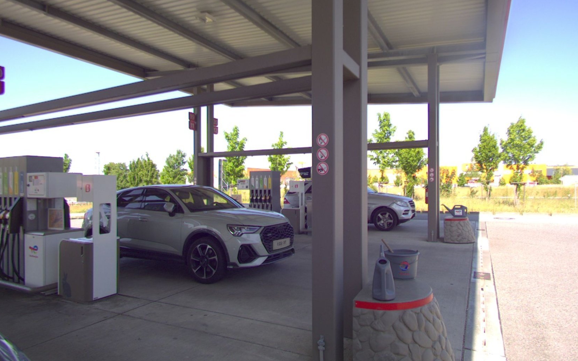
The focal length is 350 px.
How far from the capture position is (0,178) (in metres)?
5.52

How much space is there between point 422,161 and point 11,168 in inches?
1149

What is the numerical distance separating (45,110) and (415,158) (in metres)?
24.6

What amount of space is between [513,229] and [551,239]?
2311mm

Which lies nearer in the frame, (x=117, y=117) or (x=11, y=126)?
(x=117, y=117)

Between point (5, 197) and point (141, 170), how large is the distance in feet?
127

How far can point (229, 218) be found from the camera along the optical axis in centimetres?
534

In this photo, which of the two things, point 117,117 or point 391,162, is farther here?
point 391,162

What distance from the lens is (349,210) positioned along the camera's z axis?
11.7 meters

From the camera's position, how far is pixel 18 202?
202 inches

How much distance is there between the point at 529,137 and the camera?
822 inches

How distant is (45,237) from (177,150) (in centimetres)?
3663

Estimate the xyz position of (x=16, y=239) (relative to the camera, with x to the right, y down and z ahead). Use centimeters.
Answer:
(-406, 86, 527)

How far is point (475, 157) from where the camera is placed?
26.5 metres

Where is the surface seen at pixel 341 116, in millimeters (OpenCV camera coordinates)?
(400, -467, 2638)

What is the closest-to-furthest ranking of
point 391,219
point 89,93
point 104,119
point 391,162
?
1. point 89,93
2. point 104,119
3. point 391,219
4. point 391,162

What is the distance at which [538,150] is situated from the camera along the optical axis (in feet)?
67.1

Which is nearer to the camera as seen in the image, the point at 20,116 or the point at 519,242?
the point at 20,116

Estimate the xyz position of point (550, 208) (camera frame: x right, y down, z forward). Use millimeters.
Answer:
(14203, 1493, 18920)

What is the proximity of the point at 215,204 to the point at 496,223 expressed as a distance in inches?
441

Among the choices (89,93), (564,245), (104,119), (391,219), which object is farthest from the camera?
(391,219)

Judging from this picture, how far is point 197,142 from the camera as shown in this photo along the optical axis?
12603 mm

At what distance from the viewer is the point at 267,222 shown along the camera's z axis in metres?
5.52
